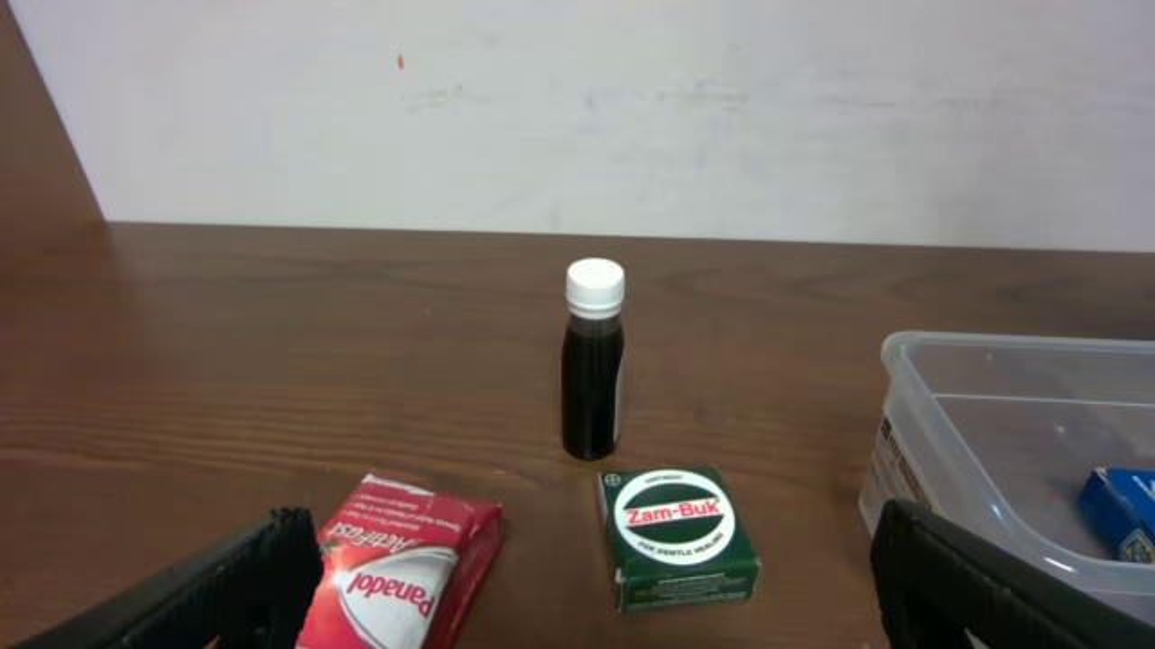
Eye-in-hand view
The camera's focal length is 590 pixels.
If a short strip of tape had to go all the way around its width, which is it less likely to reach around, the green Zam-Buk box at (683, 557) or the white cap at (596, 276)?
the green Zam-Buk box
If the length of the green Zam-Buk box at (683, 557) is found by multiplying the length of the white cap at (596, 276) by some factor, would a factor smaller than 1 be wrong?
yes
